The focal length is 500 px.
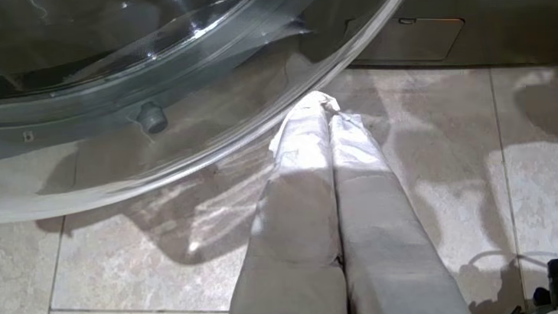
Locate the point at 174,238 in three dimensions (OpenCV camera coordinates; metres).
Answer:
(-0.162, 0.125, 0.754)

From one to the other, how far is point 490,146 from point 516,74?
143 mm

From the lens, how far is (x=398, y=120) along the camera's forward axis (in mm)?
800

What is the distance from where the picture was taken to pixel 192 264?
740 millimetres

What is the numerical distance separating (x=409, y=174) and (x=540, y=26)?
0.931 feet

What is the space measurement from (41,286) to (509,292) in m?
0.69

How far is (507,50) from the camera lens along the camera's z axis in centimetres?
76.0

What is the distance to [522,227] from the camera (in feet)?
2.40

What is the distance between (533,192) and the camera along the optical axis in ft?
2.46

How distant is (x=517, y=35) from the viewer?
72.2cm

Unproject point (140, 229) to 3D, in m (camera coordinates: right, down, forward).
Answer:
(-0.217, 0.112, 0.762)

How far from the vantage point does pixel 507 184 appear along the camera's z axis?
0.75 metres

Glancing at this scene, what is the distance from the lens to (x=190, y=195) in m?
0.78

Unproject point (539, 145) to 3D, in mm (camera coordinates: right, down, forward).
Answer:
(409, -17, 773)

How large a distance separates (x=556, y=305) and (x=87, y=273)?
24.43 inches

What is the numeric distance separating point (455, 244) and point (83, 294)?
1.834 ft

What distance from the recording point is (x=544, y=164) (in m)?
0.76

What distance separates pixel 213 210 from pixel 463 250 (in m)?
0.38
